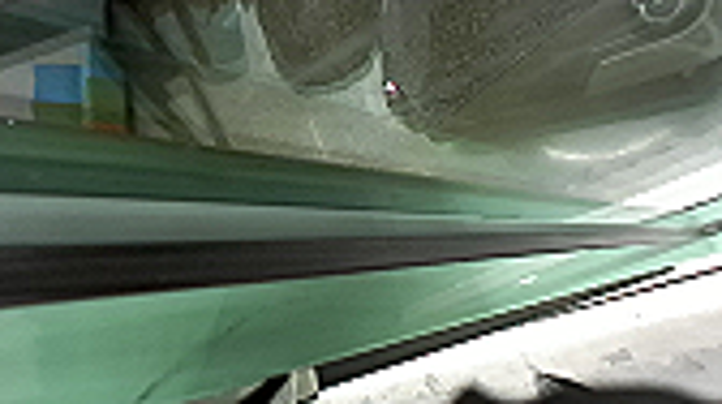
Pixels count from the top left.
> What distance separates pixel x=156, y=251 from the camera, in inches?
Roughly 3.8 inches
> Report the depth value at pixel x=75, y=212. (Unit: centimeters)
Roughly 9.2 centimeters
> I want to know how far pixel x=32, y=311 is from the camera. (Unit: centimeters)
Roughly 8.7 centimeters
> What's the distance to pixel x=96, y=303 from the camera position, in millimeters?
Roughly 93 millimeters
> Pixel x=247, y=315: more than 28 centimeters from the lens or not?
No
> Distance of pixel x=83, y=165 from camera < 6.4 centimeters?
No
